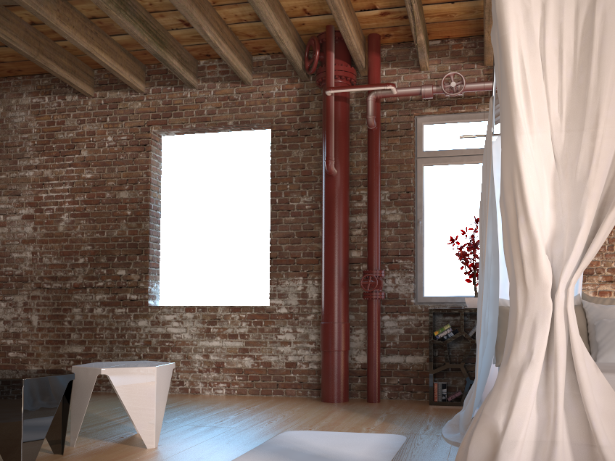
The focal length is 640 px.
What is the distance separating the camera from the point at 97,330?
22.0 feet

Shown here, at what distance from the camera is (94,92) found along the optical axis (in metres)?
7.06

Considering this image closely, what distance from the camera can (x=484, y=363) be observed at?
3.97 meters

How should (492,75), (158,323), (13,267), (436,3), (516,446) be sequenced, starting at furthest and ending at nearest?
(13,267) → (158,323) → (492,75) → (436,3) → (516,446)

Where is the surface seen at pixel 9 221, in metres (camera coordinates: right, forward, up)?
(-3.19, 7.16, 0.08)

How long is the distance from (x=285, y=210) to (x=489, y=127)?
2808mm

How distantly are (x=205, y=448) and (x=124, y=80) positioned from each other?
4.13 m

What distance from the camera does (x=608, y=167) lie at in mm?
2290

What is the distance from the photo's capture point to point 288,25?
5796 mm

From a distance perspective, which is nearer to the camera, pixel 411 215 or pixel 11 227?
pixel 411 215

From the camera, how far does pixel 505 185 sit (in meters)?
2.42

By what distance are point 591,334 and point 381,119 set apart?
3.01 metres

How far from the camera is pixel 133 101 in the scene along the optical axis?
6.93 m

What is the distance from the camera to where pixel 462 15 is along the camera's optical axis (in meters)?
5.66

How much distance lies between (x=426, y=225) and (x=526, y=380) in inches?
152

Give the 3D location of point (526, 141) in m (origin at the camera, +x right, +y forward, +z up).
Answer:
(0.80, 2.32, 0.32)

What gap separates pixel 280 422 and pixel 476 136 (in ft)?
8.28

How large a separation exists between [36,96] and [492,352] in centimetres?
568

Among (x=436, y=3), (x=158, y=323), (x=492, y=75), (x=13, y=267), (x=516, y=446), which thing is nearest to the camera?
(x=516, y=446)

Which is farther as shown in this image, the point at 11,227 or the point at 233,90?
the point at 11,227

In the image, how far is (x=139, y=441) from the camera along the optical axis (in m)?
4.01

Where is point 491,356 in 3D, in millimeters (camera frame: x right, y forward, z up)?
(1188, 4003, -814)
